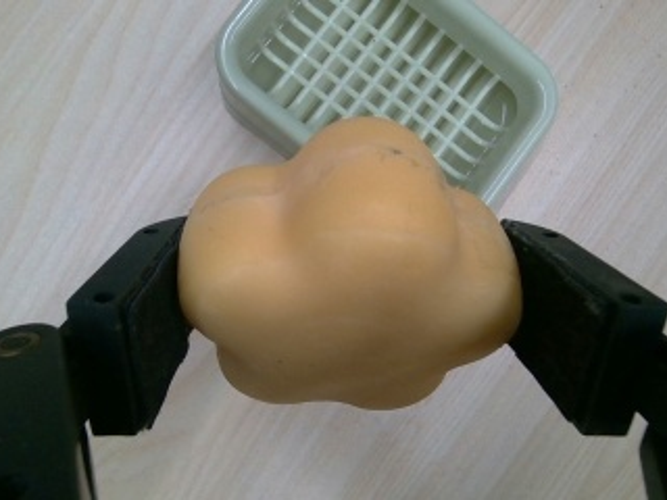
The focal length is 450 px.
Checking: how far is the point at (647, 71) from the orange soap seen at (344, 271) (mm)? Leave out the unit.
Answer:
223
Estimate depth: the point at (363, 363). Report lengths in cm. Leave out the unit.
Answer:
8.1
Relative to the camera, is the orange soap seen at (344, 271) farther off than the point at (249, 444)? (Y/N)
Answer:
N.
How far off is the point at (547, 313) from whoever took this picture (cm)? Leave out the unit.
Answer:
8.5
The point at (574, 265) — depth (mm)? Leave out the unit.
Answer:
82
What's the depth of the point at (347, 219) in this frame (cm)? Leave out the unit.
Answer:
6.9
